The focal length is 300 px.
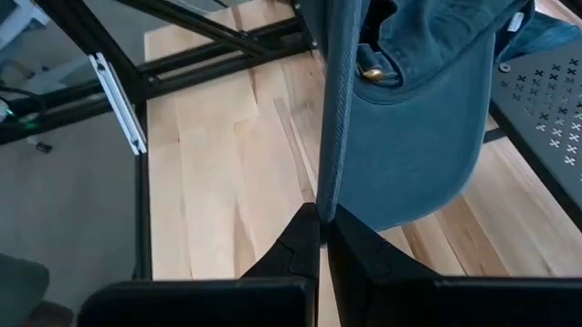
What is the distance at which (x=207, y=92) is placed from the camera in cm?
51.4

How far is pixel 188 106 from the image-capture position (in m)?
0.507

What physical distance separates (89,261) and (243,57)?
1302 millimetres

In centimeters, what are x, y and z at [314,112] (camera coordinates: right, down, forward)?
(3.7, -7.9, 45.9)

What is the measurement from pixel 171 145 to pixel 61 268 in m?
1.290

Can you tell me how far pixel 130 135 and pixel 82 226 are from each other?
1238 millimetres

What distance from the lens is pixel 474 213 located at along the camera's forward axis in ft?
1.157

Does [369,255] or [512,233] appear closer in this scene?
[369,255]

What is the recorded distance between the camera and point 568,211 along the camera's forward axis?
205 millimetres

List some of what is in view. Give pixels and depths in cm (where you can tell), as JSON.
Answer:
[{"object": "brass buckle", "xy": [371, 73]}, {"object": "hat", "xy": [325, 196], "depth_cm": 9.5}]

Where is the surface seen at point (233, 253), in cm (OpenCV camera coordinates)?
(-7.3, 11.4, 37.7)

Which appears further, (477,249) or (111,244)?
(111,244)

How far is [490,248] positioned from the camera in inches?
13.04

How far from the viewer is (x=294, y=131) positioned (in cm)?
45.0

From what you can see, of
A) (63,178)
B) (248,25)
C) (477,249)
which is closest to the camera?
(477,249)

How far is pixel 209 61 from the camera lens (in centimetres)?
53.7

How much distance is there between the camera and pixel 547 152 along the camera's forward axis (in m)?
0.219

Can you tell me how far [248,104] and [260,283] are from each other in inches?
18.54
